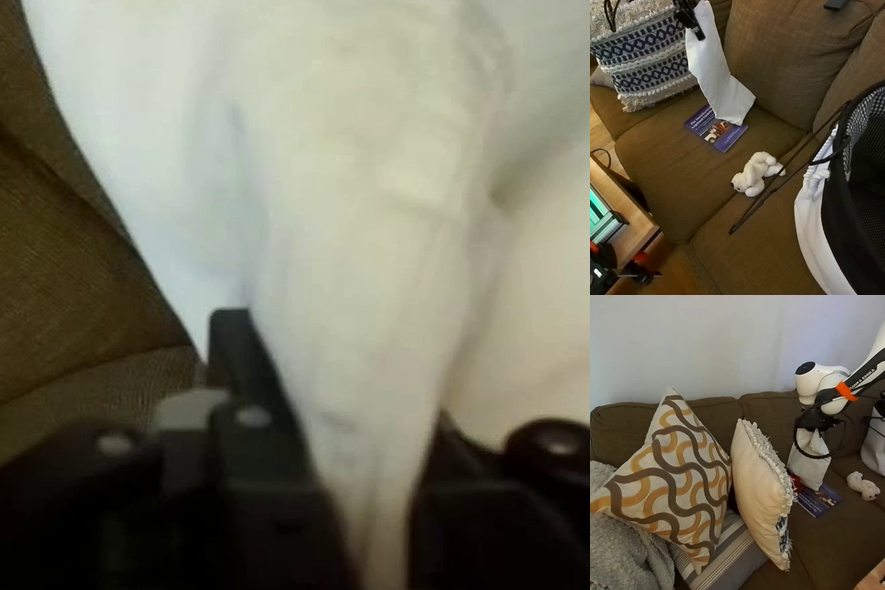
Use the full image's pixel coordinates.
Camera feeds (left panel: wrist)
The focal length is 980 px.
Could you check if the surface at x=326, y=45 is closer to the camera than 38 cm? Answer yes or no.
Yes

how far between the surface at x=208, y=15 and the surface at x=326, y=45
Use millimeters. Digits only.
23

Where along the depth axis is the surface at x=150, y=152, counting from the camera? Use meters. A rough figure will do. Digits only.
0.17

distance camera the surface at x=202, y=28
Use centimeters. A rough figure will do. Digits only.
17

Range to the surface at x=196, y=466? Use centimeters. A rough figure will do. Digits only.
12

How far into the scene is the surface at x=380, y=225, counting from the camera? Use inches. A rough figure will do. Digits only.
6

